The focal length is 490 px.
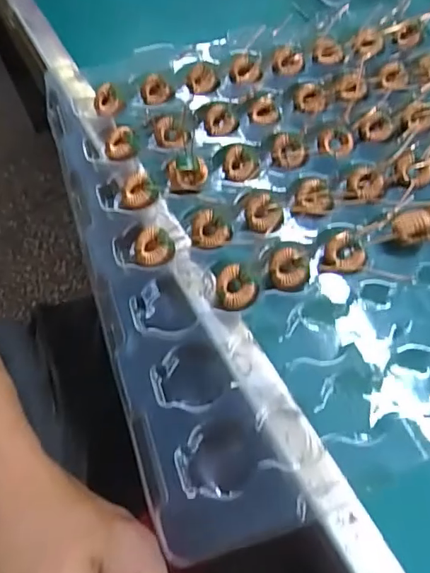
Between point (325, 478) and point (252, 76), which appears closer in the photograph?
point (325, 478)

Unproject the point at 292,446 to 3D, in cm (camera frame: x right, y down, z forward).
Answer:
(3.6, 7.3, 23.8)

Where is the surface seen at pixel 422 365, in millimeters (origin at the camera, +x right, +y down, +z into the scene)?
(102, 38, 249)

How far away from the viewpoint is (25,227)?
1103 mm

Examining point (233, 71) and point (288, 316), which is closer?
point (288, 316)

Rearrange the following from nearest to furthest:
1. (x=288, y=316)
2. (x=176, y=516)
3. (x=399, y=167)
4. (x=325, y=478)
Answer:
(x=176, y=516) < (x=325, y=478) < (x=288, y=316) < (x=399, y=167)

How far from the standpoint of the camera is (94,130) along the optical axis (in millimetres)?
303

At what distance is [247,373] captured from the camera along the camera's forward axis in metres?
0.25

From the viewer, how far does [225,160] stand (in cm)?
29.2

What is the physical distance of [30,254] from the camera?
3.576 ft

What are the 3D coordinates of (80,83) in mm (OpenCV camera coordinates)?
(-93, -142, 327)

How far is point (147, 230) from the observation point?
265mm

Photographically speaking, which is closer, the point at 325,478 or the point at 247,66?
the point at 325,478

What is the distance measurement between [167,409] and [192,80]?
20.8 cm

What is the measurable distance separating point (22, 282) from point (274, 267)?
3.046ft

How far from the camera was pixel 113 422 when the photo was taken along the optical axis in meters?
0.49

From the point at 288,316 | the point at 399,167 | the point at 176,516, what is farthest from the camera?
the point at 399,167

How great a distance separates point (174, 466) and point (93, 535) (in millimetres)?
71

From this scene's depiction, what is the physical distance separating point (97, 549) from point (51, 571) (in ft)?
0.07

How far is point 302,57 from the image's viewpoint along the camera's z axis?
1.070 ft

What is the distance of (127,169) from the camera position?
0.28 meters

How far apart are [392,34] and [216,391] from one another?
0.28 m

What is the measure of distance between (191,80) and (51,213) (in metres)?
0.88
